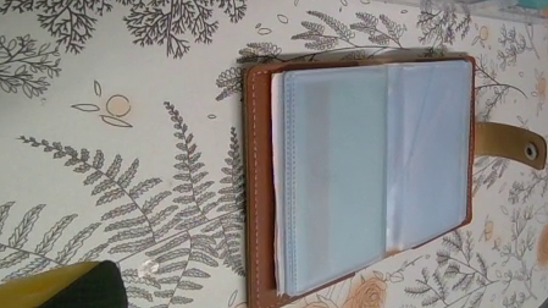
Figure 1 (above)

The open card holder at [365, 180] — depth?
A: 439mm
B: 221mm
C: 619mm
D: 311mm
B
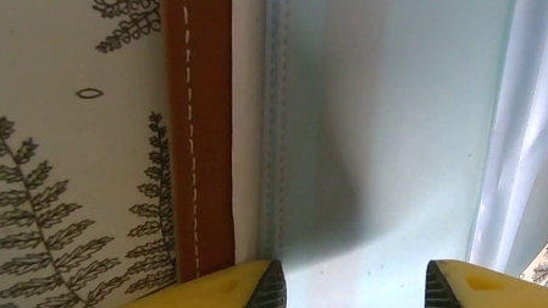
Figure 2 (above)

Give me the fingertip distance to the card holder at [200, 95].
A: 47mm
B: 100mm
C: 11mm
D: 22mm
A
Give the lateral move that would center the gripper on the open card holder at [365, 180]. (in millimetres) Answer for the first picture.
Right by 7mm.
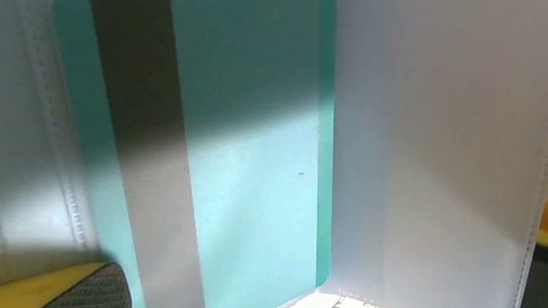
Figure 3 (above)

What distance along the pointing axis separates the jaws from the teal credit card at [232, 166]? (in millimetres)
16mm.
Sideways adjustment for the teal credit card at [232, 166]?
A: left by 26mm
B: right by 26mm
A
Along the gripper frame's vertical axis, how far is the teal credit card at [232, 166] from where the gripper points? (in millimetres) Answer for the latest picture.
Up by 16mm.
